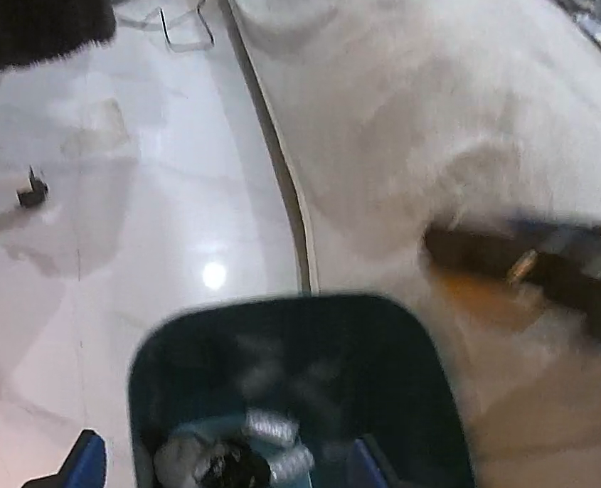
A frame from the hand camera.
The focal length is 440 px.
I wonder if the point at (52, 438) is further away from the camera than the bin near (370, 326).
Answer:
Yes.
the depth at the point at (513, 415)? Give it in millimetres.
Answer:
257
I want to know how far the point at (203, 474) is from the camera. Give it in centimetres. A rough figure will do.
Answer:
41
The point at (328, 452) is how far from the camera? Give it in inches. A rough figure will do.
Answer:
18
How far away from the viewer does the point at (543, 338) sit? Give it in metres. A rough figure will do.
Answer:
0.25
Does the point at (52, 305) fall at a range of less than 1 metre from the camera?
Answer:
Yes.
